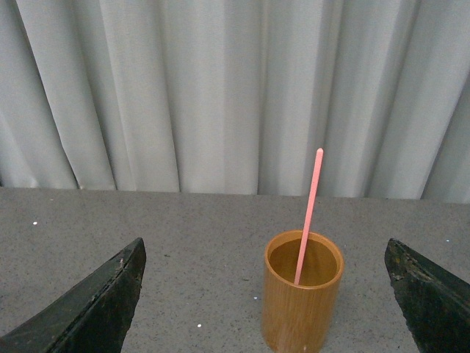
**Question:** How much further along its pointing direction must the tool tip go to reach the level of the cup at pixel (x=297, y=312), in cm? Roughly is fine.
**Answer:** 11 cm.

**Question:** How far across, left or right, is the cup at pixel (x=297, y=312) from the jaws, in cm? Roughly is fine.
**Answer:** Right: 5 cm.

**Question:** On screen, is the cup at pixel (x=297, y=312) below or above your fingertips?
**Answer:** Below.

